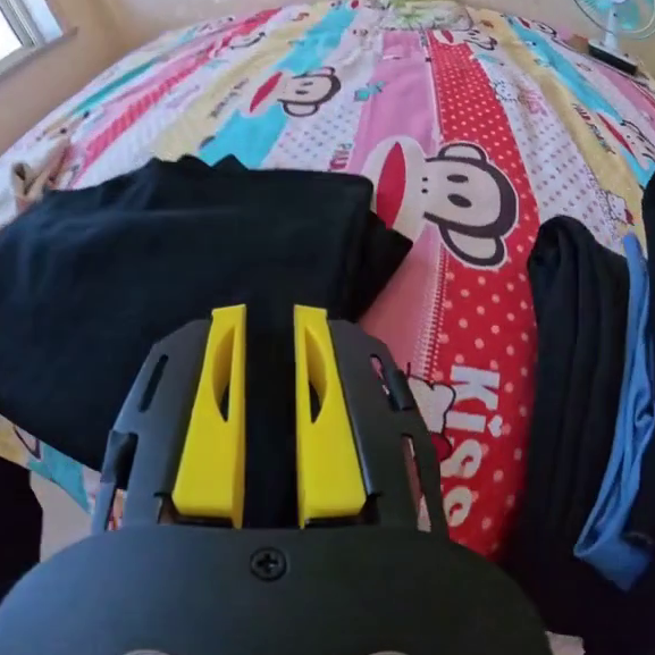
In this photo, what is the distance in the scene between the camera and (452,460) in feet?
0.60

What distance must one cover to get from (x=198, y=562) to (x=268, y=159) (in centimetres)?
40.8

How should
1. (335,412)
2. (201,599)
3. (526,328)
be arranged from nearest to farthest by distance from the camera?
(201,599), (335,412), (526,328)

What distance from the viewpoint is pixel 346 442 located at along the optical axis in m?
0.07

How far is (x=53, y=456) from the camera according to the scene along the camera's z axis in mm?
195

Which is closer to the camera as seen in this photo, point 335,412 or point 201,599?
point 201,599

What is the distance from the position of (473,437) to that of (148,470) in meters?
0.19

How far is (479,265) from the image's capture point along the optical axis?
26.0cm

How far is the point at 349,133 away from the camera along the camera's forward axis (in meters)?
0.38

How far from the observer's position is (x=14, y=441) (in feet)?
0.66

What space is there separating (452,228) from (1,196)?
73.5cm

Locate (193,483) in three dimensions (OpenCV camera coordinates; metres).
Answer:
(-0.027, 0.034, 0.060)

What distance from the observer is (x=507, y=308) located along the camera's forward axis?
24.0 cm

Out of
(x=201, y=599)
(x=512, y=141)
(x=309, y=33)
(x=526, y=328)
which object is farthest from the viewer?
(x=309, y=33)

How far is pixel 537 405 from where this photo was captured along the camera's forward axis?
177 millimetres

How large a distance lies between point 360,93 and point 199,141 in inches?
10.63

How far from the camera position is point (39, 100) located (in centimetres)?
82.9

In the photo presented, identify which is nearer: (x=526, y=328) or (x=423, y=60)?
(x=526, y=328)

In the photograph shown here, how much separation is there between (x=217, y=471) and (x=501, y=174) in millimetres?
391

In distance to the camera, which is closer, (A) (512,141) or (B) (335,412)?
(B) (335,412)

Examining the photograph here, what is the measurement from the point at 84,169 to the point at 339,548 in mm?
630

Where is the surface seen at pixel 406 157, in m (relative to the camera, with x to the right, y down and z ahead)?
(0.099, -0.194, 0.339)

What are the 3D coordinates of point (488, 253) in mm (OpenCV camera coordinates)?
(146, -63, 267)
